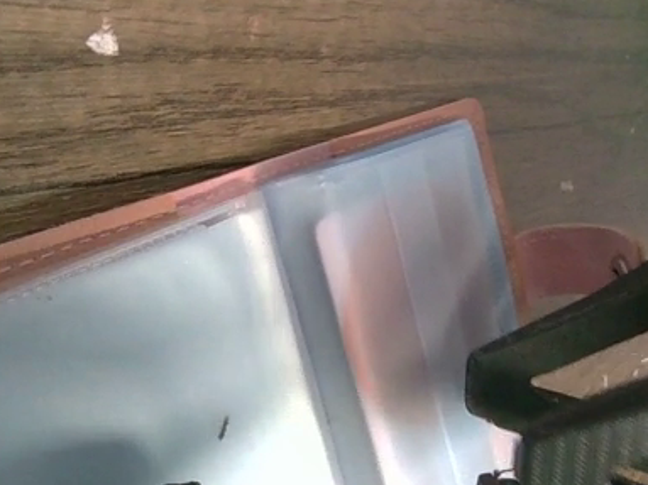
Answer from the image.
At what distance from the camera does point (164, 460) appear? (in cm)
Around 10.4 cm.
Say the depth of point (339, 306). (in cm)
Around 12.7 cm.
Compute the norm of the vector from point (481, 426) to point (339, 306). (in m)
Around 0.058 m.
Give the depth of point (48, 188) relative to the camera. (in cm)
Around 10.0 cm.
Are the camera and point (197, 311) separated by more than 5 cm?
Yes.
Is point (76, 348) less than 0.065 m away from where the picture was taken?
No.
